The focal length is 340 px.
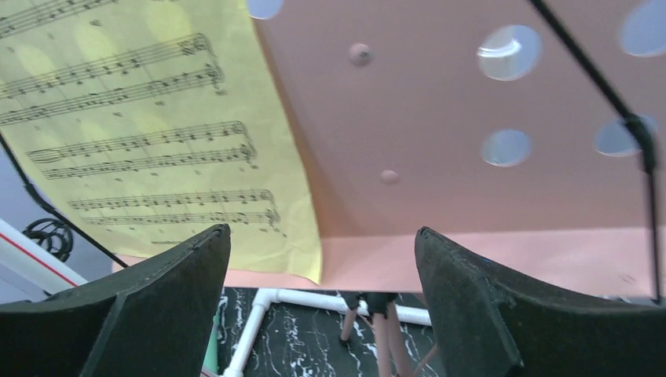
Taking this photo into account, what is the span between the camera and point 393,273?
0.606 feet

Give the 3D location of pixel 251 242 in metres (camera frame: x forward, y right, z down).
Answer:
(0.210, -0.046, 0.031)

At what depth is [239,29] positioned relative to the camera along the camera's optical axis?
135 mm

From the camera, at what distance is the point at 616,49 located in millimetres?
113

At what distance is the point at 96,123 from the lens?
0.614ft

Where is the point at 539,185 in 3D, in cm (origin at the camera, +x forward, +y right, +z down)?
(15.6, 9.8, -0.3)

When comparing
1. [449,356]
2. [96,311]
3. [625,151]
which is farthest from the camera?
[625,151]

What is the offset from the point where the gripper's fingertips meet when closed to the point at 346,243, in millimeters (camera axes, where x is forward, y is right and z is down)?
(56, 14, 13)

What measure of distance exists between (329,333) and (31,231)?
1.867ft

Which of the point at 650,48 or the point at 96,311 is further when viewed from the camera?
the point at 650,48

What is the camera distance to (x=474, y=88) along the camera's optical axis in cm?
13.2

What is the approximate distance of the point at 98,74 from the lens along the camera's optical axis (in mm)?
164

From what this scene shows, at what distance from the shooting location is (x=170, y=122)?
174 mm

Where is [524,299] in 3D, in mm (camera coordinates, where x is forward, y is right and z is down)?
(70, 41, 22)

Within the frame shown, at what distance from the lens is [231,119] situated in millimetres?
165

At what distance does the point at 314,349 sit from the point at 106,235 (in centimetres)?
44.8

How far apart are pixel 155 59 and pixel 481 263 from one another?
0.16 metres

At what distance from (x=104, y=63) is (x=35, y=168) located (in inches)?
4.78

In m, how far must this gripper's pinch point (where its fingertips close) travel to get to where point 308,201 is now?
0.04

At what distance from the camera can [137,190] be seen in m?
0.21

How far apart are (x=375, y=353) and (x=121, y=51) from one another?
564 millimetres

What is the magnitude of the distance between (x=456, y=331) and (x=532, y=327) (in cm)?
4.1

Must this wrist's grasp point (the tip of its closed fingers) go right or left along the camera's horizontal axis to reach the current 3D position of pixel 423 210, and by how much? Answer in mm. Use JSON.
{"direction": "right", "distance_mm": 54}

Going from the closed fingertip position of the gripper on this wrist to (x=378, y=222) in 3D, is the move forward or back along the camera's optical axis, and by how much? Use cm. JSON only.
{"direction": "forward", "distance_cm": 4.5}

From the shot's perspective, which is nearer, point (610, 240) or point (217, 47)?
point (217, 47)

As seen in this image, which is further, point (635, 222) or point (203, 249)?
point (635, 222)

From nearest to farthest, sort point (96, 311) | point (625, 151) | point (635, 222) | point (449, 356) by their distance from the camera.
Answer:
1. point (96, 311)
2. point (449, 356)
3. point (625, 151)
4. point (635, 222)
